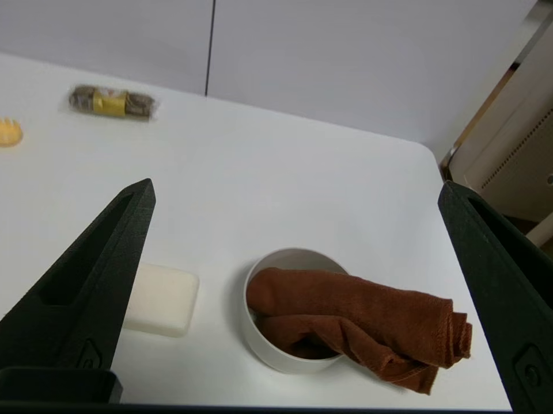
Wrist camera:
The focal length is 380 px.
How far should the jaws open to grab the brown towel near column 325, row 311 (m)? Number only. 0.061
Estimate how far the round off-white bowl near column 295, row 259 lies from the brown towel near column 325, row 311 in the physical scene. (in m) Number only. 0.089
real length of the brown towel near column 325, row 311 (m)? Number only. 0.186
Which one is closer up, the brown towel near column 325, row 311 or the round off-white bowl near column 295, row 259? brown towel
